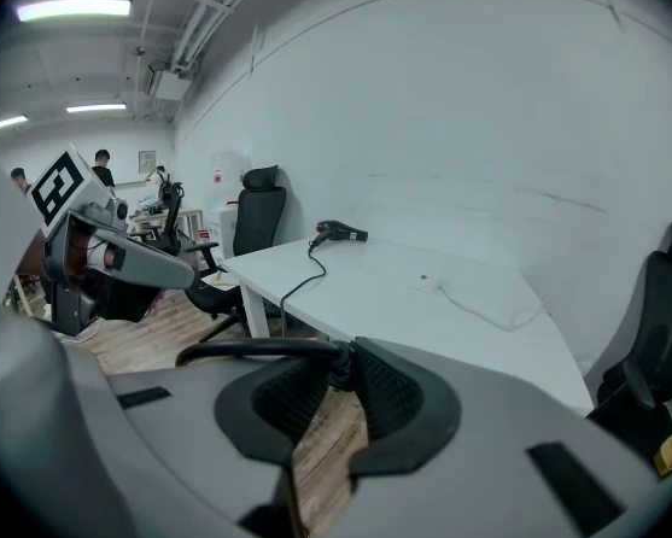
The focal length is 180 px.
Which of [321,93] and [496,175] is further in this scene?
[321,93]

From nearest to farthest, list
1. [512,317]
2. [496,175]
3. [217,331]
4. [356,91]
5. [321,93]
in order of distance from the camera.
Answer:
[512,317]
[496,175]
[356,91]
[321,93]
[217,331]

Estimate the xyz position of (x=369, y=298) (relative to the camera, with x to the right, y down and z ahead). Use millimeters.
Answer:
(71, 64, 383)

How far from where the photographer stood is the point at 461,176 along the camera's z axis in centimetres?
54.6

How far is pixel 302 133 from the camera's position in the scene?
2.983 ft

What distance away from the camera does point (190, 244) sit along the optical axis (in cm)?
293.1

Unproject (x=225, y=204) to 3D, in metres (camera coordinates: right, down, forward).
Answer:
(-0.915, -0.510, 1.314)

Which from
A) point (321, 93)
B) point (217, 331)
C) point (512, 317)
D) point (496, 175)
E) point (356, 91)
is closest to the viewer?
point (512, 317)

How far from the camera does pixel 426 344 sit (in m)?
0.26

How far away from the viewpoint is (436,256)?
0.65m

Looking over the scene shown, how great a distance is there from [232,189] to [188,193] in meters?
2.39

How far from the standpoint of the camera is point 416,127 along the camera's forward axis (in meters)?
0.57

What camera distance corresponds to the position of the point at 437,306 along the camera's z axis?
0.35 meters

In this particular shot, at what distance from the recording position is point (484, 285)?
16.70 inches

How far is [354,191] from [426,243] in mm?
425

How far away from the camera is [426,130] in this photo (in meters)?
0.56

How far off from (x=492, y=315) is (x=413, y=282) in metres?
0.19

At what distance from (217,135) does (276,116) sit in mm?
1196

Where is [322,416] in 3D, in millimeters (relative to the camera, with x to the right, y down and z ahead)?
(-72, 728, 776)

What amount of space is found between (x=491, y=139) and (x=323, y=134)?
2.616 ft

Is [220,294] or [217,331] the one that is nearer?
[220,294]

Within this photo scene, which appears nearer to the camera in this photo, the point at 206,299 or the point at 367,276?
the point at 367,276

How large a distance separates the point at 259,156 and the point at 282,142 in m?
0.30
